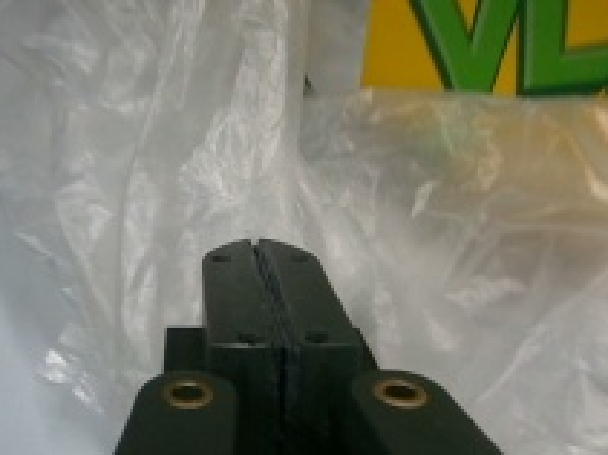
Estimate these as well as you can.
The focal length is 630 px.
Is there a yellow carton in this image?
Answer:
yes
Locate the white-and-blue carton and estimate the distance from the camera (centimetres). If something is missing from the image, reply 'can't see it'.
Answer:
can't see it
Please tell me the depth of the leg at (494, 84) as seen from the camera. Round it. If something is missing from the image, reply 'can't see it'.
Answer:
can't see it
